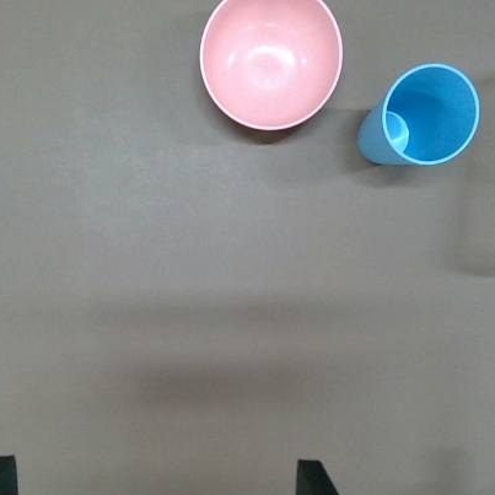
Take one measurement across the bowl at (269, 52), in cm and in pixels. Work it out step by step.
Real size ≈ 13.3 cm
Edge pixels: (200, 65), (340, 65)
Apparent size = 340 − 200 = 140 px
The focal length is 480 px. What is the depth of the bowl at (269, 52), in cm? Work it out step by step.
Distance from the camera = focal length × real size / apparent size = 480 × 13.3 / 140 = 45.6 cm
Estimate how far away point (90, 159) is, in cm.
51.4
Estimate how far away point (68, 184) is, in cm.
51.9
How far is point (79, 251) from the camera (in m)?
0.53
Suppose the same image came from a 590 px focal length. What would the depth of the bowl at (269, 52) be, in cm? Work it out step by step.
Distance from the camera = focal length × real size / apparent size = 590 × 13.3 / 140 = 56.0 cm
